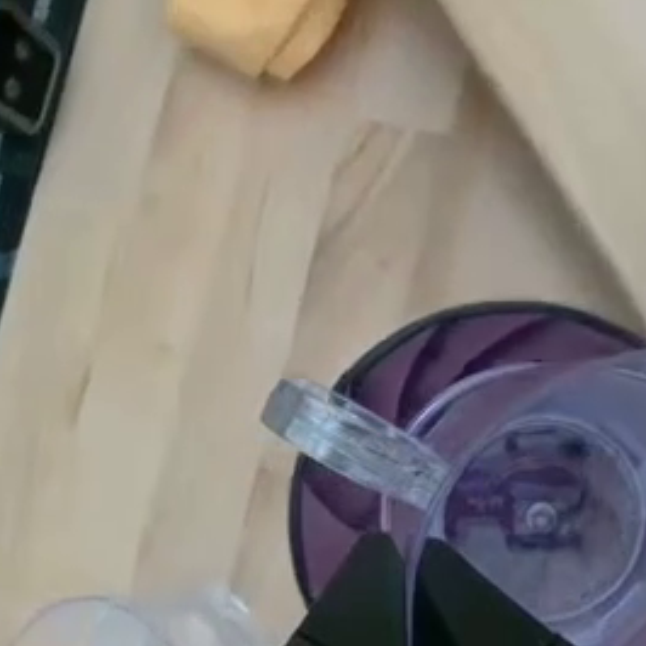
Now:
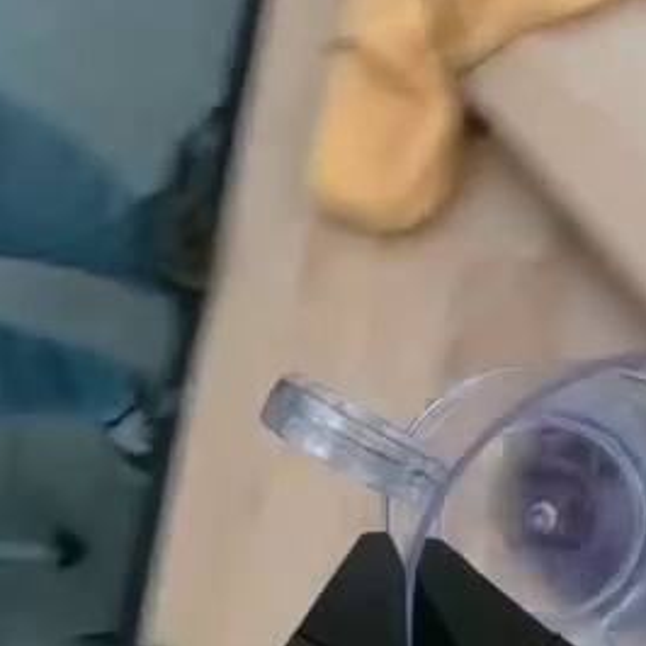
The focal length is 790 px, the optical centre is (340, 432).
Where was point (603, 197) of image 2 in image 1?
[526, 47]
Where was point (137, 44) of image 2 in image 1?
out of view
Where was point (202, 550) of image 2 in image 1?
[14, 453]
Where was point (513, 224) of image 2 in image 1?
[421, 81]
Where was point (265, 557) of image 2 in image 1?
[85, 468]
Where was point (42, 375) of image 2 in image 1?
out of view
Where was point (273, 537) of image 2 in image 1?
[95, 446]
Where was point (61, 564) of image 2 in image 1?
out of view
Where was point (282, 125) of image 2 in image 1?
out of view
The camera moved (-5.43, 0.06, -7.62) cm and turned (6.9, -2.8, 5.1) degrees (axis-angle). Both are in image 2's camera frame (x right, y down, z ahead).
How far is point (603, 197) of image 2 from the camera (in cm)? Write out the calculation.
In image 1: (526, 47)
Lens distortion: small
Without the rotation = (526, 47) rotated by (-6.9, 2.8, -5.1) degrees = (527, 139)
Parallax in x = 527 − 603 = -76 px
Pixels from centre = 527 − 340 = 187 px
Depth = (focal length × move right − pixels from centre × move ahead) ÷ parallax = (790 × (-5.43) − 187 × (-7.62)) ÷ (-76) = (-4289.7 − (-1424.94)) ÷ (-76) = -2864.76 ÷ (-76) = 37.7 cm
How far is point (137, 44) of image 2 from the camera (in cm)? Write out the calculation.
In image 1: out of view, so can't triangulate
Depth by eye ≈ 157.5 cm
